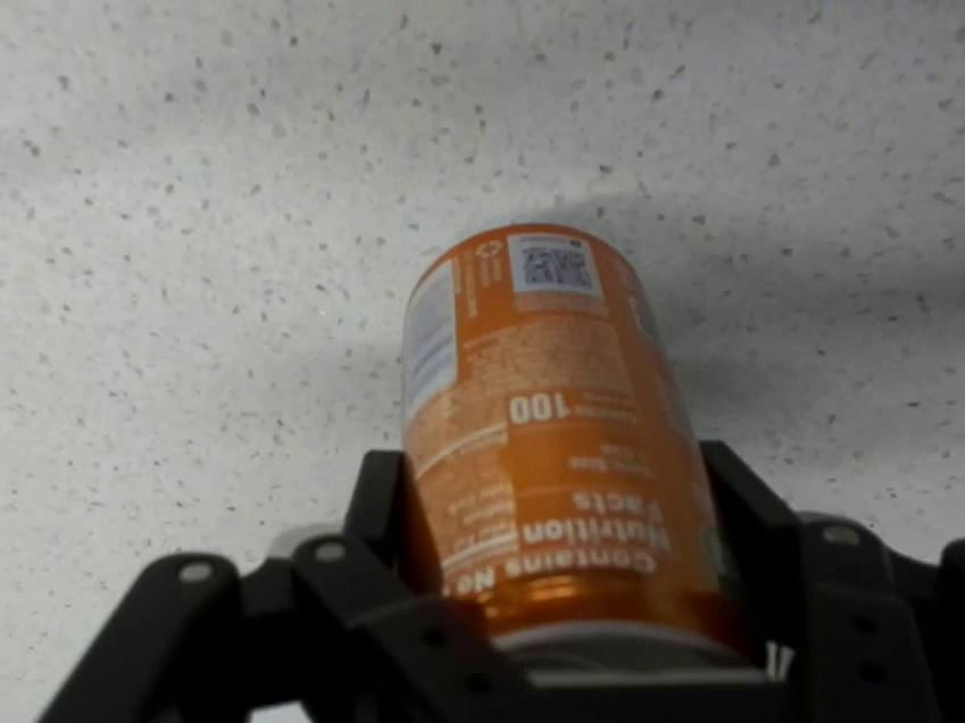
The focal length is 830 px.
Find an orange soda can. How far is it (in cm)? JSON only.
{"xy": [547, 422], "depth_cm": 13.9}
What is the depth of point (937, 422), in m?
0.240
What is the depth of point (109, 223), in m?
0.219
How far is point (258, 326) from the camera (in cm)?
23.6
